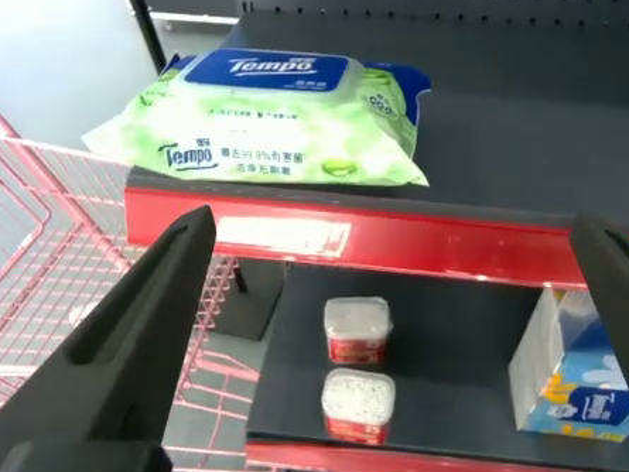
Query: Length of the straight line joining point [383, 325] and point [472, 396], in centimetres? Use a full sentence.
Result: Point [472, 396] lies at a distance from point [383, 325] of about 16.1 cm.
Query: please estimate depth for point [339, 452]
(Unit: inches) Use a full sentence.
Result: The distance between the lens and point [339, 452] is 23.5 in.
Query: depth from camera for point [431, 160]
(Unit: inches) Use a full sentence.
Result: Looking through the camera, point [431, 160] is about 13.5 in away.
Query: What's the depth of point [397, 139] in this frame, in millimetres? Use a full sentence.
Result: Measured from the camera, point [397, 139] is 266 mm away.
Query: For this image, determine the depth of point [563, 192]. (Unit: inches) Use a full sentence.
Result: From the lens, point [563, 192] is about 12.1 in away.
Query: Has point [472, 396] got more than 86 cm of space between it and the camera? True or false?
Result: false
